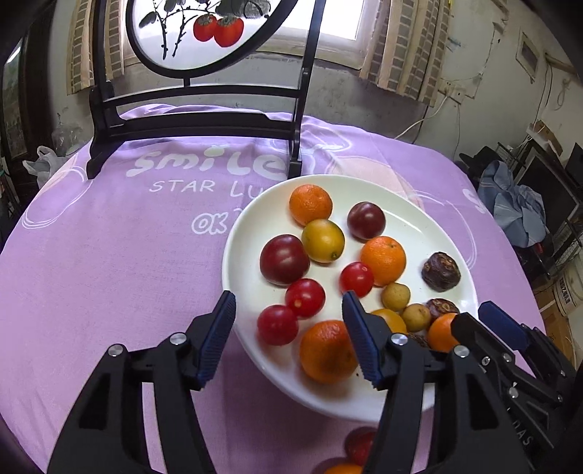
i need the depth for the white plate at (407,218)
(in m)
About 0.250m

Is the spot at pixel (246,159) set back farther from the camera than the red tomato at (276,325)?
Yes

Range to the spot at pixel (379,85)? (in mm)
About 581mm

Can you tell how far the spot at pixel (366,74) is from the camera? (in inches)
About 24.5in

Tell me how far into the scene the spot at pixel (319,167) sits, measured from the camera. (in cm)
About 31.9cm

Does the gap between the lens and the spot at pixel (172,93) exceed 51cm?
No

